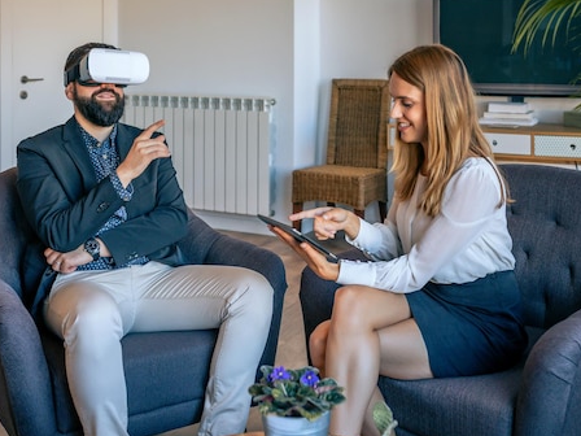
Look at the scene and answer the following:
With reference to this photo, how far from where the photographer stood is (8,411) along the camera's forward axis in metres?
2.24

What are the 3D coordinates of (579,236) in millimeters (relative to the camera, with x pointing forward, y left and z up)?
(2477, -768, -50)

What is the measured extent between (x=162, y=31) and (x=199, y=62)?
347mm

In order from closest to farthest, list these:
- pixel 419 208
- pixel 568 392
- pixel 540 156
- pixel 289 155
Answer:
pixel 568 392, pixel 419 208, pixel 540 156, pixel 289 155

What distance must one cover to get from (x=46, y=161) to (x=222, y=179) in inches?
134

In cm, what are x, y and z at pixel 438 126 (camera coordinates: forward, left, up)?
(225, -36, 22)

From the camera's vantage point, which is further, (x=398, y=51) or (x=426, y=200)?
(x=398, y=51)

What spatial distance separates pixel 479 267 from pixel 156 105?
13.8 ft

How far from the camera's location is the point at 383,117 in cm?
555

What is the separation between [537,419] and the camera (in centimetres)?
195

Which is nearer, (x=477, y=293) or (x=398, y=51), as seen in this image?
(x=477, y=293)

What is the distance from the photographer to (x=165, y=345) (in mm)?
2362

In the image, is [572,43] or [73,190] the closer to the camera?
[73,190]

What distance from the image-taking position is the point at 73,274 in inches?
97.7

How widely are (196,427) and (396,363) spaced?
0.89 meters

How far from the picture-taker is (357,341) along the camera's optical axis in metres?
2.14

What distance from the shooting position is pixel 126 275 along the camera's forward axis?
251 cm

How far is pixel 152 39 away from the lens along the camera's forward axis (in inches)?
242

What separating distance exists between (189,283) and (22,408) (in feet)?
1.90

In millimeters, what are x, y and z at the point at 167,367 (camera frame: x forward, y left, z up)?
(2331, 309, -378)

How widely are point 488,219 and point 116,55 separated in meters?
1.03

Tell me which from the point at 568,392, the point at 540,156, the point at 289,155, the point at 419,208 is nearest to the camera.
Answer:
the point at 568,392

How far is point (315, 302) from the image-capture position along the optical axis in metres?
2.57
